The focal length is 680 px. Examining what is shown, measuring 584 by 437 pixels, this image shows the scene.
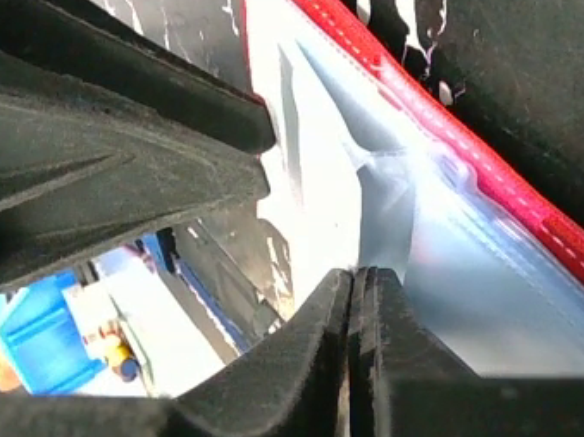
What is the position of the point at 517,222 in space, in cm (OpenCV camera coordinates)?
(3.9, 0.1, 11.4)

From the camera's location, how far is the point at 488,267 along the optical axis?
0.119 meters

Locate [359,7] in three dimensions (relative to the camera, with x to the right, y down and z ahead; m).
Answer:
(0.014, -0.043, 0.138)

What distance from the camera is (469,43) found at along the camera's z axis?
113mm

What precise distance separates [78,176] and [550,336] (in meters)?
0.115

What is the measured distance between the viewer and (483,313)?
0.126 metres

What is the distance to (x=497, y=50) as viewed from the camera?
10.8cm

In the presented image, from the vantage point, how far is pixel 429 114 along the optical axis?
123 mm

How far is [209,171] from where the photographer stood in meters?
0.176

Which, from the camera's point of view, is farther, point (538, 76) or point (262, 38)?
point (262, 38)

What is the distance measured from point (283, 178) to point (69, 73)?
61 mm

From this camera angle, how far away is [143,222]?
18.4 centimetres

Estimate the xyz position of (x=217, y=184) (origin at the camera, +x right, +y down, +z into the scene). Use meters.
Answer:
(-0.018, -0.009, 0.179)

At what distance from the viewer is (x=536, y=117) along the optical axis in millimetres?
106

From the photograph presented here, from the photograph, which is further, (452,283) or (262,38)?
(262,38)

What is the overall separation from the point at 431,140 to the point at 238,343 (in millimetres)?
262

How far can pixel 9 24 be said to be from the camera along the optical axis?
0.176m

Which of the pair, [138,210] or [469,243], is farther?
[138,210]

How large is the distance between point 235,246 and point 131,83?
0.410ft

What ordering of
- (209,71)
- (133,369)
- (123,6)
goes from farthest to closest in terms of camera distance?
(133,369) → (123,6) → (209,71)

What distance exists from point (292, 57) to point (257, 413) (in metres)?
0.101

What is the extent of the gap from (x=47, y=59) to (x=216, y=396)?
13.1 centimetres

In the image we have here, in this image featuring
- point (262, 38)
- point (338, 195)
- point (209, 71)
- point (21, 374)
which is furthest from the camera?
point (21, 374)
